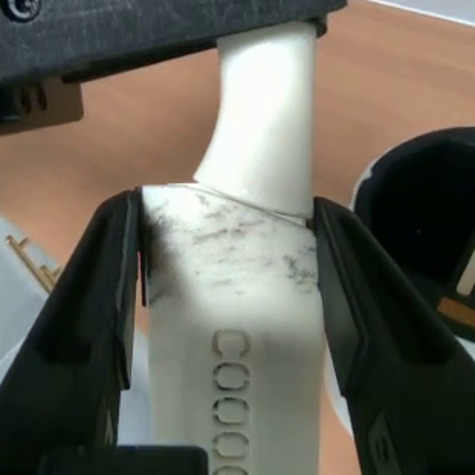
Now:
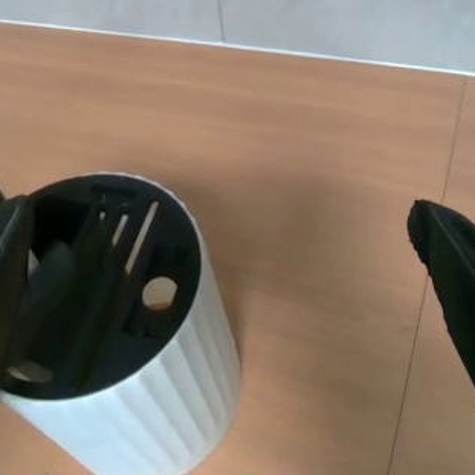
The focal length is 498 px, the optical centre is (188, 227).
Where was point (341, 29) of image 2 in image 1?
out of view
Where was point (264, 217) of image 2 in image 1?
out of view
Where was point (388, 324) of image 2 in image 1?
out of view
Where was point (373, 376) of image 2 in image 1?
out of view
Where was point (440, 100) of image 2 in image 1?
out of view
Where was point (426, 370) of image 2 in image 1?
out of view
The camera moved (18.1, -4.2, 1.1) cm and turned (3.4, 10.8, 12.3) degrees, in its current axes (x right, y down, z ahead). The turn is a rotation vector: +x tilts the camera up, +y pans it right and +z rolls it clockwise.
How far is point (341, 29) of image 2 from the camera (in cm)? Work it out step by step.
In image 1: out of view, so can't triangulate
Estimated depth ≈ 60.1 cm
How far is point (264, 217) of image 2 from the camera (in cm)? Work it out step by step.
In image 1: out of view, so can't triangulate
Estimated depth ≈ 54.8 cm
